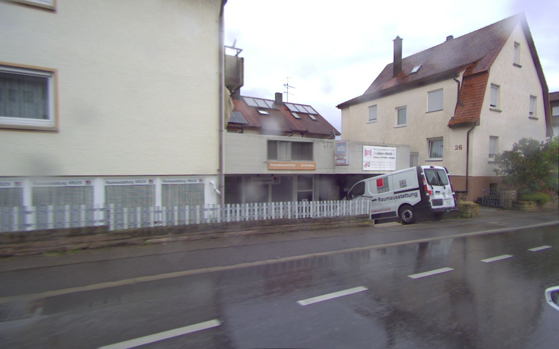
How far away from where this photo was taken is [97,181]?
24.7 ft

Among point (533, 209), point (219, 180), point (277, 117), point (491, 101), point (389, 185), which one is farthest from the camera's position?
point (277, 117)

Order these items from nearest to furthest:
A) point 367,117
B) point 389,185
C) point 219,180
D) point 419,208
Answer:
point 219,180, point 419,208, point 389,185, point 367,117

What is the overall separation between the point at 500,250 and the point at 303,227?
13.2 m

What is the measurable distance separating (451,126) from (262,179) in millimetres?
11752

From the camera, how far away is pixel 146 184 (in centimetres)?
816

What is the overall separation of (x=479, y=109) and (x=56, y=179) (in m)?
18.9

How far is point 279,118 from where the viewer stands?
30.1 metres

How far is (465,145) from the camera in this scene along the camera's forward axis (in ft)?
50.5

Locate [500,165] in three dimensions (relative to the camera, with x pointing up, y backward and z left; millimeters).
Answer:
(629, -16917, -12942)

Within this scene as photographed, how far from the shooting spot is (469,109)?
15.4 metres

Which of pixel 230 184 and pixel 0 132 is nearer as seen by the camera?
pixel 0 132

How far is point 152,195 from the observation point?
27.1 ft

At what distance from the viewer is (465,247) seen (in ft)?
50.6

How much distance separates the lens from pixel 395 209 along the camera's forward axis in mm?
10600

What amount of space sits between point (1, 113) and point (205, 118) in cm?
470

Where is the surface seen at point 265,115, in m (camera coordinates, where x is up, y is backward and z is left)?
(6.02, -29.51, 1.68)

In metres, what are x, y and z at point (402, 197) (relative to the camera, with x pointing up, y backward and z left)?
(-0.72, -10.35, -4.35)

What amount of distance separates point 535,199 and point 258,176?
13536mm

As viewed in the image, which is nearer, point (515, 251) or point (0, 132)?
point (0, 132)

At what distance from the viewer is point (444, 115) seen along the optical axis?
16478 millimetres

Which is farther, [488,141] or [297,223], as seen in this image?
[488,141]

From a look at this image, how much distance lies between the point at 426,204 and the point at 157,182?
8.67m
